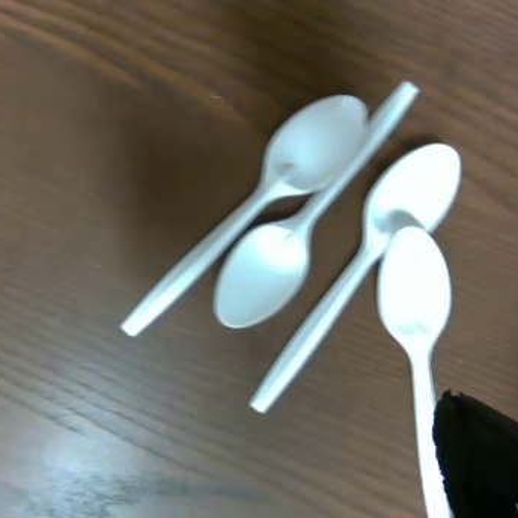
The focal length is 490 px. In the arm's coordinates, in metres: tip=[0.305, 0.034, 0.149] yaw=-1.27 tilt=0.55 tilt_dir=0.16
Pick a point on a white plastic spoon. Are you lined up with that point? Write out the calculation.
White plastic spoon: at (416, 188)
Where the gripper would land: (171, 339)
Gap right in the image ≈ 0.126 m
Gap up in the image ≈ 0.079 m
Image right, in the arm's axes = (cos(yaw), sin(yaw)) = (cos(-1.27), sin(-1.27)) = (0.296, -0.955)
Image up, in the arm's axes = (-sin(yaw), cos(yaw)) = (0.955, 0.296)
Move = gap right * image right + gap up * image up = 0.126 * (0.296, -0.955) + 0.079 * (0.955, 0.296) = (0.113, -0.097) m
Target = tip + move = (0.305, 0.034) + (0.113, -0.097) = (0.418, -0.063) m
Length of the move = sqrt(0.113^2 + (-0.097)^2) = 0.149 m
Lined up (within 0.02 m)? 0.149 >= 0.02, so no
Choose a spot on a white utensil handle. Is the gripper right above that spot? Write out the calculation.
White utensil handle: at (309, 336)
Where the gripper would land: (171, 339)
Gap right in the image ≈ 0.072 m
Gap up in the image ≈ 0.002 m
Image right, in the arm's axes = (cos(yaw), sin(yaw)) = (cos(-1.27), sin(-1.27)) = (0.296, -0.955)
Image up, in the arm's axes = (-sin(yaw), cos(yaw)) = (0.955, 0.296)
Move = gap right * image right + gap up * image up = 0.072 * (0.296, -0.955) + 0.002 * (0.955, 0.296) = (0.023, -0.068) m
Target = tip + move = (0.305, 0.034) + (0.023, -0.068) = (0.328, -0.034) m
Length of the move = sqrt(0.023^2 + (-0.068)^2) = 0.072 m
Lined up (within 0.02 m)? 0.072 >= 0.02, so no
